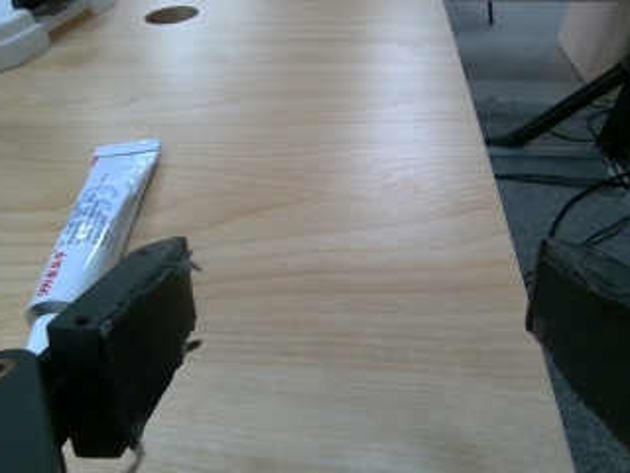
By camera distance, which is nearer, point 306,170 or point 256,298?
point 256,298

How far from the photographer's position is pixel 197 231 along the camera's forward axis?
0.189 metres

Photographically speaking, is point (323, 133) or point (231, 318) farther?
point (323, 133)

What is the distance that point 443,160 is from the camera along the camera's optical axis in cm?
21.6

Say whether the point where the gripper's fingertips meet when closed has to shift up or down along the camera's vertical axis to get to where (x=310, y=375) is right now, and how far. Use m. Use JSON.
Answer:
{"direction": "down", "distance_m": 0.038}

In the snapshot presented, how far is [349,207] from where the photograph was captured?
0.194 meters

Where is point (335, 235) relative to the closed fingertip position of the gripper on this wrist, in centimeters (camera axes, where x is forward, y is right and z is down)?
(7.0, -0.3, -0.7)

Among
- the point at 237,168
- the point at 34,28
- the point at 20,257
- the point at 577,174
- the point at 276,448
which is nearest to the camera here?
the point at 276,448

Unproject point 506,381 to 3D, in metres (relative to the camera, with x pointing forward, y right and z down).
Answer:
(0.132, 0.060, 0.045)

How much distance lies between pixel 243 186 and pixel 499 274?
0.123m

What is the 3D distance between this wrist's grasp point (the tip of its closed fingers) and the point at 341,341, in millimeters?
45

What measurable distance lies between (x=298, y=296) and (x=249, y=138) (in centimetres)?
11.5

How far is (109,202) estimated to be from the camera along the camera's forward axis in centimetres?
18.4

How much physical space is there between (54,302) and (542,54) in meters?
1.811

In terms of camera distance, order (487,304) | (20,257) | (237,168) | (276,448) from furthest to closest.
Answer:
(237,168)
(20,257)
(487,304)
(276,448)

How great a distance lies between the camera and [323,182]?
8.21 inches

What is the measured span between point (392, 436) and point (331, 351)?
3.3 centimetres

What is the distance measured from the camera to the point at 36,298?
142mm

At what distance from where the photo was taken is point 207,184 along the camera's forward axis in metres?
0.213

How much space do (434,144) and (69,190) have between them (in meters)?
0.188

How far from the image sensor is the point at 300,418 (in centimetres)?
12.9

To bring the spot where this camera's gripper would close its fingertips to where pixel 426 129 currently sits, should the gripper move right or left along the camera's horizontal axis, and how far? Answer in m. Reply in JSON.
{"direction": "right", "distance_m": 0.051}

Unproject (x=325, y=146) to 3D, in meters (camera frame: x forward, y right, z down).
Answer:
(0.230, 0.006, -0.048)

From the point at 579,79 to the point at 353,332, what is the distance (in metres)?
1.609

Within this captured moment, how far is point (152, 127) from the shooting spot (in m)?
0.256

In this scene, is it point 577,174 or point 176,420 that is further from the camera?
point 577,174

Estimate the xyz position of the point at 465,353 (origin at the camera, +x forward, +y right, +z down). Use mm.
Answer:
(140, 50, 39)
